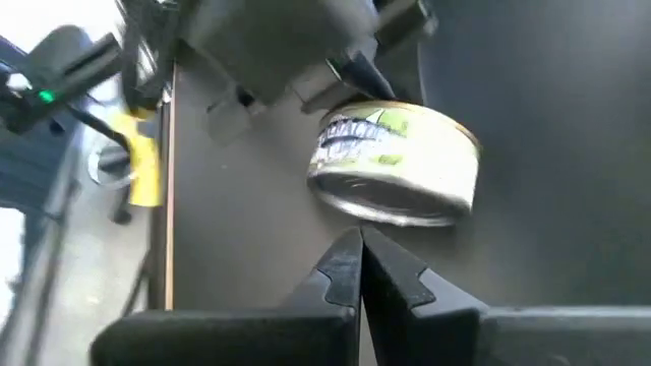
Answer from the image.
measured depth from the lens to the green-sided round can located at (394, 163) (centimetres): 14.7
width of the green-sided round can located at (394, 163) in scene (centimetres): 8.2
